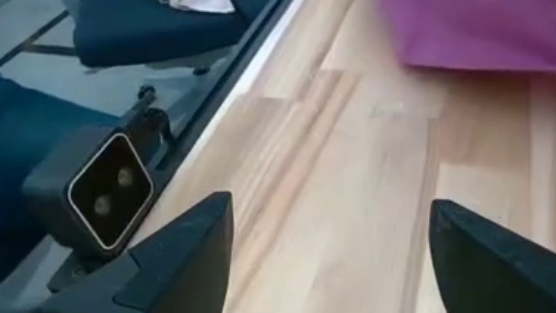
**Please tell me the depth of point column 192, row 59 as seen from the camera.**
122.9 cm

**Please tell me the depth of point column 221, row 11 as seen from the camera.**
113.4 cm

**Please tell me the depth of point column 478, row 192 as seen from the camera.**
23.0 cm

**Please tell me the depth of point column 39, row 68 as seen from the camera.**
210.3 cm

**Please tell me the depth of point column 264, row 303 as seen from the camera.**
20.6 cm

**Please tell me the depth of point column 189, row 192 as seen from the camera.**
25.9 cm

